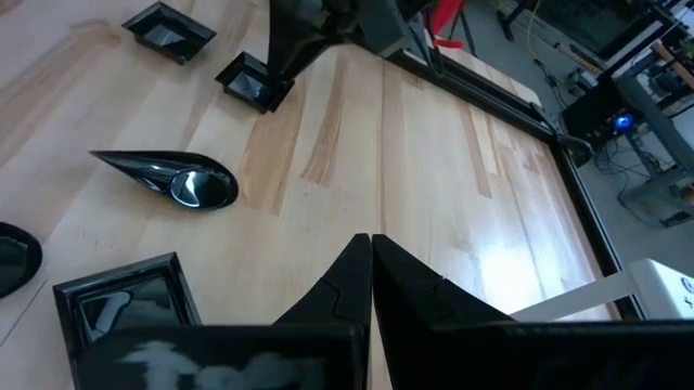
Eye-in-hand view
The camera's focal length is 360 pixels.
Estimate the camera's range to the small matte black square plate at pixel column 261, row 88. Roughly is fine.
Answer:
I'd say 355 millimetres.
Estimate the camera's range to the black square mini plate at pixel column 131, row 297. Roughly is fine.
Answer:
I'd say 205 millimetres.
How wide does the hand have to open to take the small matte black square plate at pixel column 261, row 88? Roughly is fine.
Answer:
Something like 62 millimetres.
